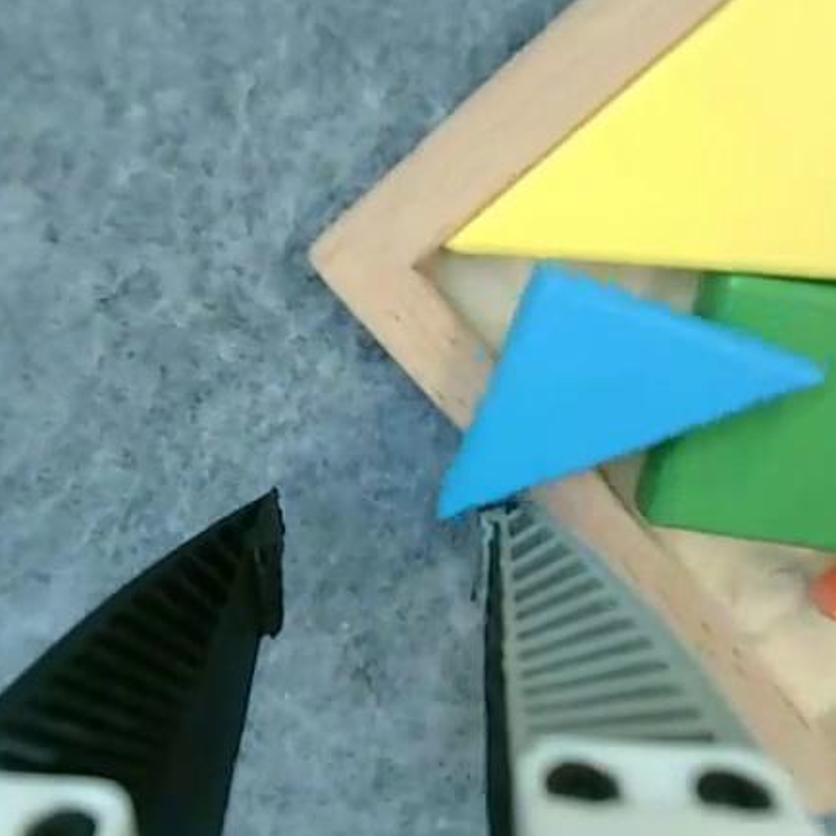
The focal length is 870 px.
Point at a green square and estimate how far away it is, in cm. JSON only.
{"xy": [825, 453], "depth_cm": 11.2}
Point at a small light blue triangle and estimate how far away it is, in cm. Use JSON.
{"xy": [598, 386], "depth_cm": 10.2}
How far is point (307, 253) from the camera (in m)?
0.12
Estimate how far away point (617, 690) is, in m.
0.09
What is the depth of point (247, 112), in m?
0.11
